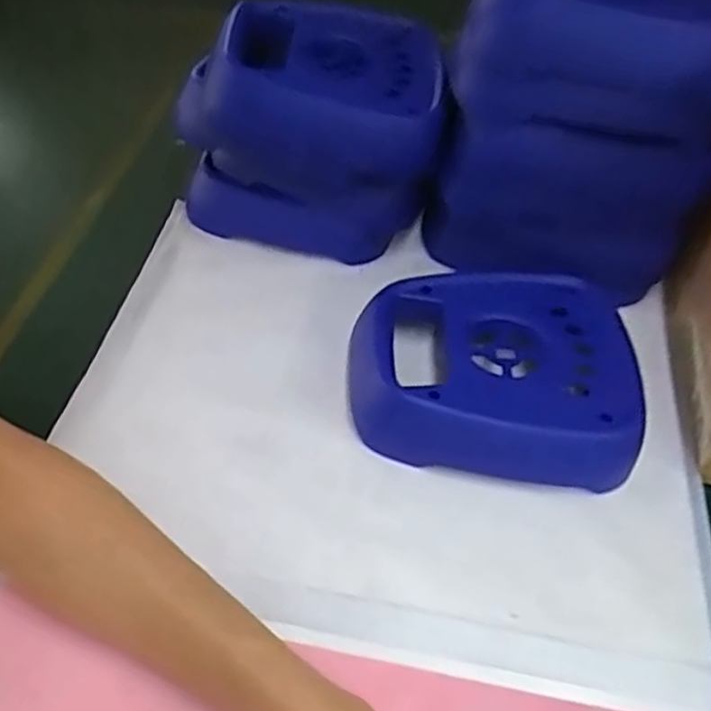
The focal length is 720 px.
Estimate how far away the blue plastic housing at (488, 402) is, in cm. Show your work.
Edges: (346, 383), (642, 383)
True span: about 19.0 cm
Apparent span = 642 - 346 = 296 px
Depth = focal length * true span / apparent span = 720 * 19.0 / 296 = 46.2 cm
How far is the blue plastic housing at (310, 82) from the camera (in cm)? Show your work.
Edges: (180, 94), (443, 94)
True span: about 20.0 cm
Apparent span = 443 - 180 = 263 px
Depth = focal length * true span / apparent span = 720 * 20.0 / 263 = 54.8 cm
